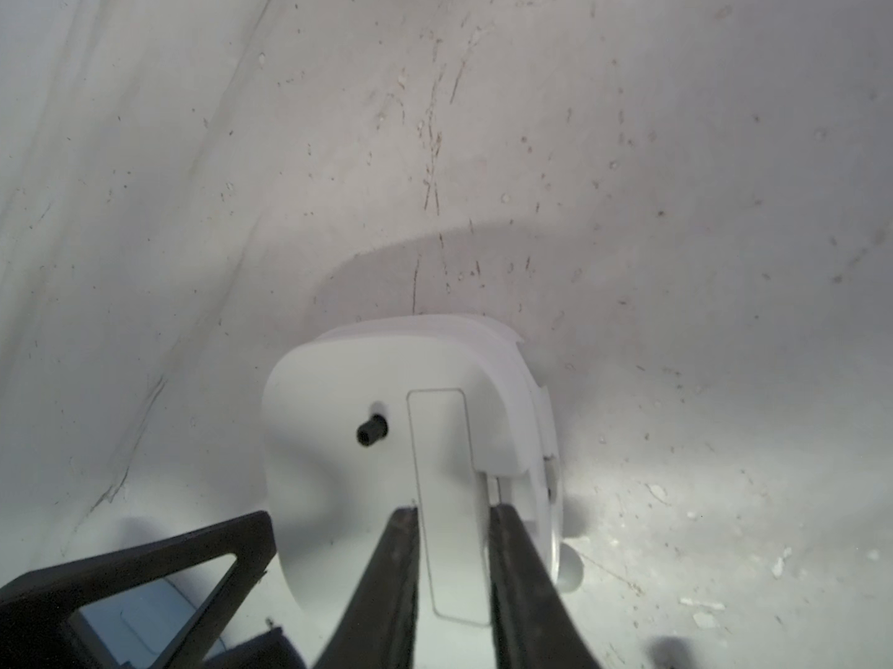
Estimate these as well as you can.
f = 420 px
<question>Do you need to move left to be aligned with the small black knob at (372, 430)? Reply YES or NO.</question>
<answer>YES</answer>
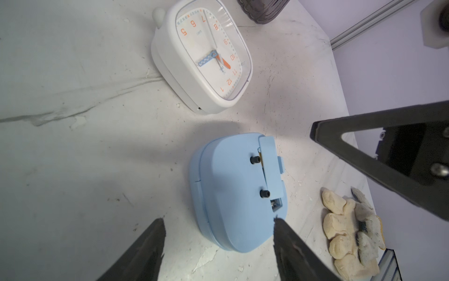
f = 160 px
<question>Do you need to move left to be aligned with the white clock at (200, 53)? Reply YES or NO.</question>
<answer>YES</answer>
